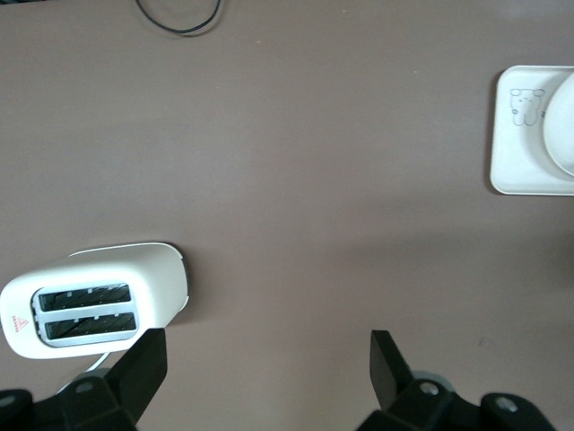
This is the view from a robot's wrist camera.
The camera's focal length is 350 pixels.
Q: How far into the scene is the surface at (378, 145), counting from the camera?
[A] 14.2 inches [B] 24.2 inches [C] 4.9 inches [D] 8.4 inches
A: [B]
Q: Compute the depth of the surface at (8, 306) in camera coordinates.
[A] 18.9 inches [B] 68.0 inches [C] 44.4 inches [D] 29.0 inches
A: [A]
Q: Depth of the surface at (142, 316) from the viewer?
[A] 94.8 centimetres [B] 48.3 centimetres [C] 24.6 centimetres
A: [B]
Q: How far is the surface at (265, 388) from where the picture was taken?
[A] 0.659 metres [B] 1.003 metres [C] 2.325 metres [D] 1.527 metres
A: [A]
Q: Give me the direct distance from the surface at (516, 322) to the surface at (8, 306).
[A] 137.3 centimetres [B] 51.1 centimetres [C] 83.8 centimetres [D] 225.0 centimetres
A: [C]
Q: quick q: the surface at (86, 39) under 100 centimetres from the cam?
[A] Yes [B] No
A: [A]
